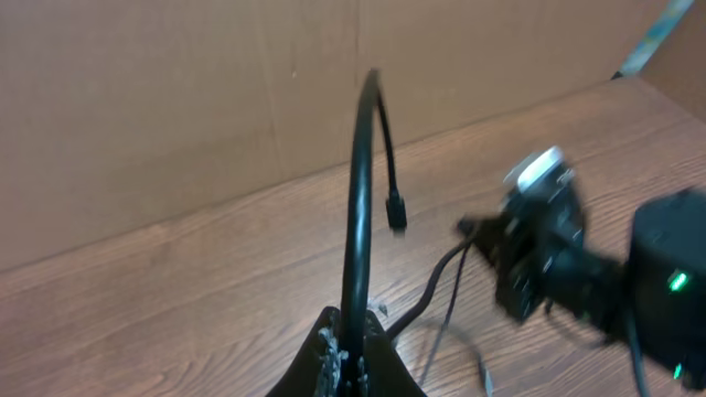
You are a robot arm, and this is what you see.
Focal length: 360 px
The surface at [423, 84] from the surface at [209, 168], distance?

0.393 metres

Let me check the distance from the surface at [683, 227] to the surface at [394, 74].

0.470 metres

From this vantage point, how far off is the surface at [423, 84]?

0.632 metres

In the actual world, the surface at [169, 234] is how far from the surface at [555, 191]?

0.592 metres

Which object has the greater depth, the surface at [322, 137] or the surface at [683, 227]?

The surface at [322, 137]

